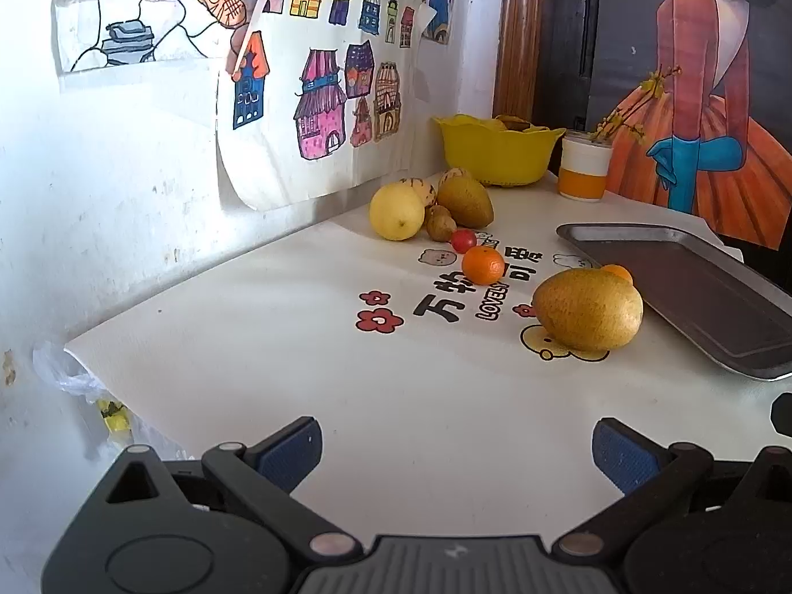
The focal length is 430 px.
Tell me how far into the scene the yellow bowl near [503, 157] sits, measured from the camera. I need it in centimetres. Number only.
59.2
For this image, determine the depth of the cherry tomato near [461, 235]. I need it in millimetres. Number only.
386
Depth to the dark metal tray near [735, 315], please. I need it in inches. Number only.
12.8
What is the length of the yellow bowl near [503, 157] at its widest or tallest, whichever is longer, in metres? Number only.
0.165
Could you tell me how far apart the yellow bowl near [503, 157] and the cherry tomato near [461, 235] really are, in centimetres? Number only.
26.8
